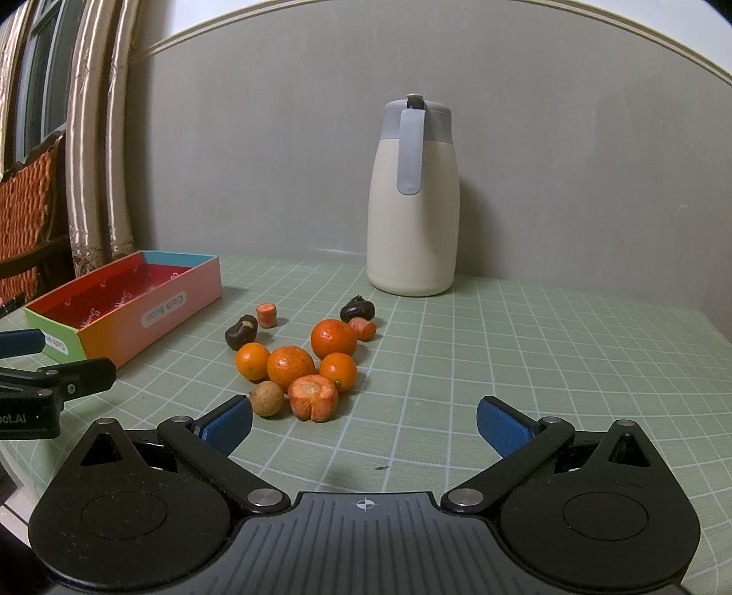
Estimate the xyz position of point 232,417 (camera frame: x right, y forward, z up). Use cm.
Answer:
(-4.4, 10.7, -3.4)

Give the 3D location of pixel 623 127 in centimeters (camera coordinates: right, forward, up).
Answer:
(44.7, 38.8, 32.4)

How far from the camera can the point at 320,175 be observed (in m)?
0.580

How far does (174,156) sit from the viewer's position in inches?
25.31

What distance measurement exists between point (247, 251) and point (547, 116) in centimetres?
63.0

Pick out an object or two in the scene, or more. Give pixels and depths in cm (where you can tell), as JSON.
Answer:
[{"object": "green grid mat", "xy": [503, 366], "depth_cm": 30.8}, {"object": "cream thermos jug", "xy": [414, 202]}, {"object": "carrot stub", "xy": [314, 397], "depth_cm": 23.5}, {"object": "brown longan", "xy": [266, 398], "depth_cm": 23.2}]

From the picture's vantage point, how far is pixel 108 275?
39.9 centimetres

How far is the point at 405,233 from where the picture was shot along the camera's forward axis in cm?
42.3

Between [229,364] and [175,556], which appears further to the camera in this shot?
[229,364]

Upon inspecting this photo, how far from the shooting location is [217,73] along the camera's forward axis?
1.776ft

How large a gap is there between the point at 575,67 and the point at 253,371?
0.653 m

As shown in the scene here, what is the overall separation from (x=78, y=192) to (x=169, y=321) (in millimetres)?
600

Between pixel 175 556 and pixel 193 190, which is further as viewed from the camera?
pixel 193 190

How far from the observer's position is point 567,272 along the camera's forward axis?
0.520m

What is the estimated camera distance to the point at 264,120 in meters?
0.563

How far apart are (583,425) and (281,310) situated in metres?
0.350

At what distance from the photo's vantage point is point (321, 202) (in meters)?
0.599

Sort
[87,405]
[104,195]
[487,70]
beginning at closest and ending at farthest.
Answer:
1. [87,405]
2. [487,70]
3. [104,195]
